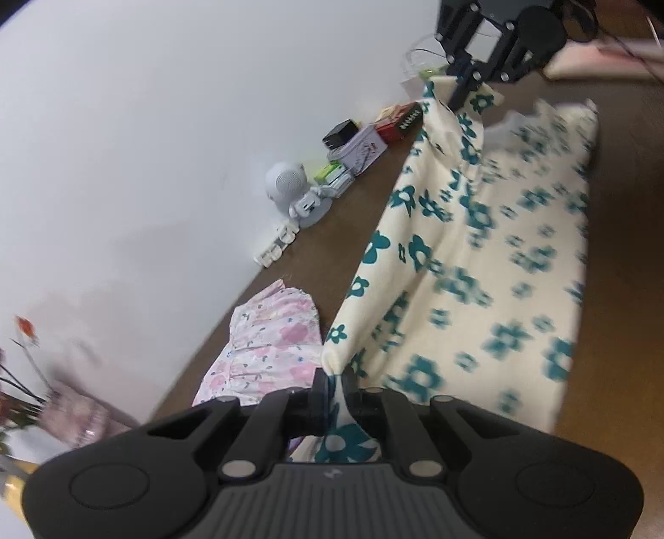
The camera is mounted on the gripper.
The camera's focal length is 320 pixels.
Q1. What's the range from the camera to the plain white wall at (x=142, y=142)? I need it in m. Digits only.
A1. 0.516

Q2. How far is the spot at pixel (x=533, y=277) from where the picture was taken? I need it in m. Digits only.
A2. 0.211

Q3. Is the spot at pixel (x=403, y=50) out past 1.5m from the camera?
A3. Nope

Q4. Need to know if the spot at pixel (x=524, y=114) is further from the camera than the spot at pixel (x=230, y=509).
A4. Yep

Q5. I want to know how far the spot at pixel (x=192, y=201) is from the camera. I need it in m. Digits only.
A5. 0.588

